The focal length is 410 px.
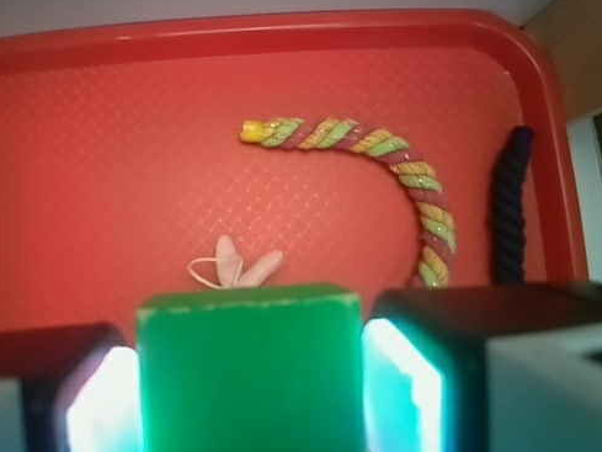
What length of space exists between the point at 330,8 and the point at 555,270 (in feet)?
0.683

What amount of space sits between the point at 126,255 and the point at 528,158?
0.246m

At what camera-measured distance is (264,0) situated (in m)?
0.228

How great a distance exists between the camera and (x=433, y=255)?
0.236m

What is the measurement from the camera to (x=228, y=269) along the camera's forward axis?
0.716ft

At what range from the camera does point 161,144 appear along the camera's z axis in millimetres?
235

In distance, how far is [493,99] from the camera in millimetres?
262

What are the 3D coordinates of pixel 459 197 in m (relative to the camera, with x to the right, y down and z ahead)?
(0.095, -0.017, 0.253)

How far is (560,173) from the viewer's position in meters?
0.251

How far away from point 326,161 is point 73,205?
0.154 metres

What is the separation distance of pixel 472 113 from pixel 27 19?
0.277m

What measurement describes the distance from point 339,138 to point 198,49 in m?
0.103

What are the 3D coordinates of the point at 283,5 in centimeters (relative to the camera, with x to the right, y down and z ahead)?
(-0.9, -13.1, 23.5)

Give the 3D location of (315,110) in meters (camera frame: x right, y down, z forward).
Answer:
(0.010, -0.070, 0.248)

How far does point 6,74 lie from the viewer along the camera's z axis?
0.744ft

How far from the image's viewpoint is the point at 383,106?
0.830 feet

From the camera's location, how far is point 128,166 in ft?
0.760

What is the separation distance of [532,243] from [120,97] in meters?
0.266
